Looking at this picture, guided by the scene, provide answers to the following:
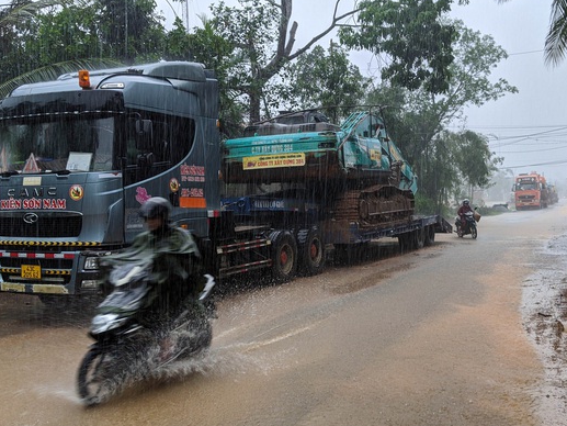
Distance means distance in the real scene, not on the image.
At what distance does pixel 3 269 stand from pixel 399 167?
1101cm

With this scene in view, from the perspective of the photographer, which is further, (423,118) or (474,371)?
(423,118)

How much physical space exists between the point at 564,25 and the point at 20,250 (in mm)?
11097

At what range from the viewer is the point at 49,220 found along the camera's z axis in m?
7.88

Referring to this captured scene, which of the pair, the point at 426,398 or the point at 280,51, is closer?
the point at 426,398

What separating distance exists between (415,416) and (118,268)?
280 cm

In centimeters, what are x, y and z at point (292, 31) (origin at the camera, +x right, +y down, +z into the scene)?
(31, -619, 2051)

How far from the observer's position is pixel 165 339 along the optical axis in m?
5.46

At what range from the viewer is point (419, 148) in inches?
1193

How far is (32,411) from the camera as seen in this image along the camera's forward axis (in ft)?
16.1

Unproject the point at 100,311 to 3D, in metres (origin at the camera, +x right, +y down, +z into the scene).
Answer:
(-1.52, 0.82, 5.13)

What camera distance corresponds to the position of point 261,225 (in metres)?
11.9

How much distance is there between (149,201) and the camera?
549 centimetres

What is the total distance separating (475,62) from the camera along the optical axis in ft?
103

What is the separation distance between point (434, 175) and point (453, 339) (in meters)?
26.7

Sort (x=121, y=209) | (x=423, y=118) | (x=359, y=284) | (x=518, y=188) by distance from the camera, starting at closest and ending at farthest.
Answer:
1. (x=121, y=209)
2. (x=359, y=284)
3. (x=423, y=118)
4. (x=518, y=188)

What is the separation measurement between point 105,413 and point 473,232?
18.7m

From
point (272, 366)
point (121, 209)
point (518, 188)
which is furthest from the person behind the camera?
point (518, 188)

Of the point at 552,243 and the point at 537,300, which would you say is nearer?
the point at 537,300

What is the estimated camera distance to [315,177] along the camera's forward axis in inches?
498

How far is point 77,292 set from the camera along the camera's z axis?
25.2 feet

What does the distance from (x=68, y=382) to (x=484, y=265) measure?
1009cm

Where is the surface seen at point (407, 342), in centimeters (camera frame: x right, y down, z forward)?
(138, 144, 662)
